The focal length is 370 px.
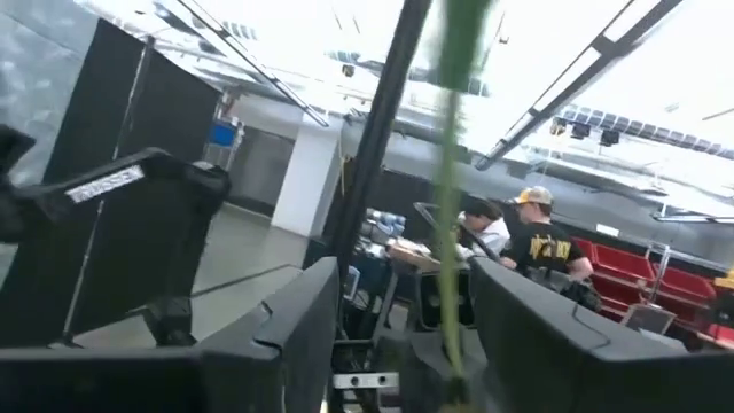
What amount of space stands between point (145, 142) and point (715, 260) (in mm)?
5663

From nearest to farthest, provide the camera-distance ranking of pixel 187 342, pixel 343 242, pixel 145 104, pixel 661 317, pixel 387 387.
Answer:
1. pixel 387 387
2. pixel 343 242
3. pixel 187 342
4. pixel 145 104
5. pixel 661 317

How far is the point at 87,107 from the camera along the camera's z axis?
1809 mm

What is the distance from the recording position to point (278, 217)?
5.66 m

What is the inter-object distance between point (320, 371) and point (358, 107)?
17.835 feet

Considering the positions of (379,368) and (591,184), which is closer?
(379,368)

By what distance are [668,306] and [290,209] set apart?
4767mm

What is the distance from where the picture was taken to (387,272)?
2655mm

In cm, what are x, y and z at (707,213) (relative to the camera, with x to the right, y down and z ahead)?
(391.7, 6.6, 424.7)

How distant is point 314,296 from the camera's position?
79 mm

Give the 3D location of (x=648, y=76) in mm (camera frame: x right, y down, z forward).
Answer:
(2472, -1168, 3241)

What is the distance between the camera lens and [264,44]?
4.56 m

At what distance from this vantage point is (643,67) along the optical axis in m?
3.16

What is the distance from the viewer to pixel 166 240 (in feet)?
8.97

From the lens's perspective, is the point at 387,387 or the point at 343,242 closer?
the point at 387,387

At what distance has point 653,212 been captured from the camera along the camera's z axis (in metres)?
4.35

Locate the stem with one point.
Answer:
[452, 218]

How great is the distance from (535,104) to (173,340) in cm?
307.8
